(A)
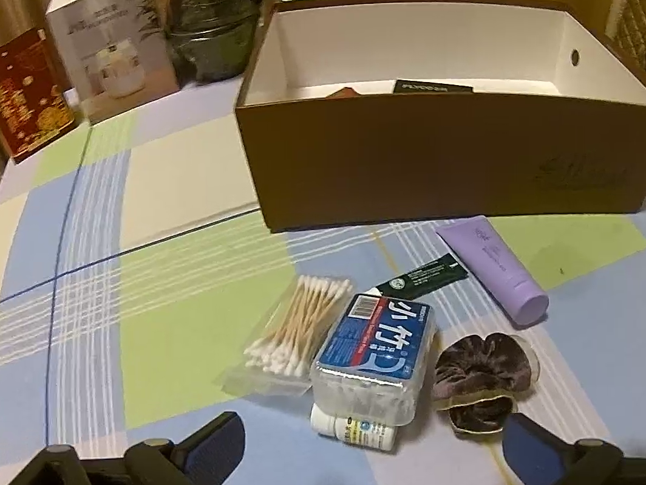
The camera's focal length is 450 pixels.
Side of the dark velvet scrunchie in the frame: right.
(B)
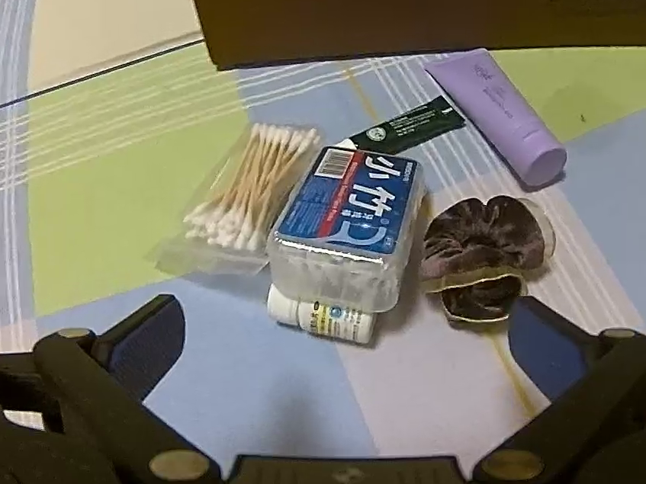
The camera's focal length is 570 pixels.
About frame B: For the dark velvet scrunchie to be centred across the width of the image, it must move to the left.
